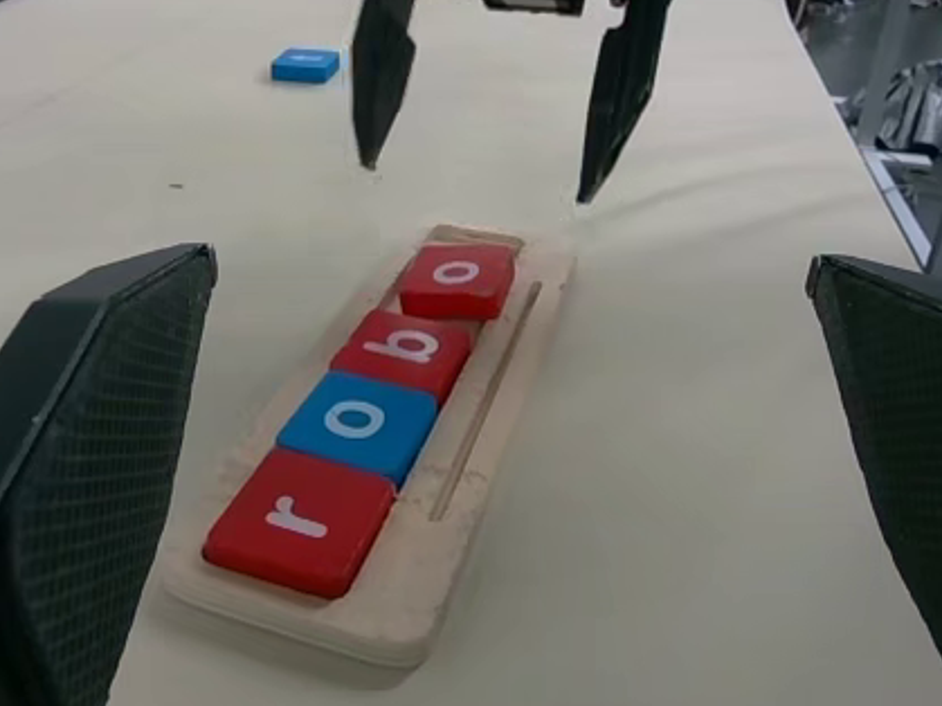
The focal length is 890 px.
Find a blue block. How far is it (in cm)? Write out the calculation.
Pixel: (365, 423)
Opposite edges: (304, 403), (421, 442)
Size in pixels = √((421 - 304)² + (442 - 403)²) = 123 px
Actual size ≈ 3.5 cm
Depth = focal length · actual size / size in pixels = 890 · 3.5 / 123 = 25.3 cm
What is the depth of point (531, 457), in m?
0.255
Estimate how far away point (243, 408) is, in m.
0.272
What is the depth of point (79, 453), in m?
0.067
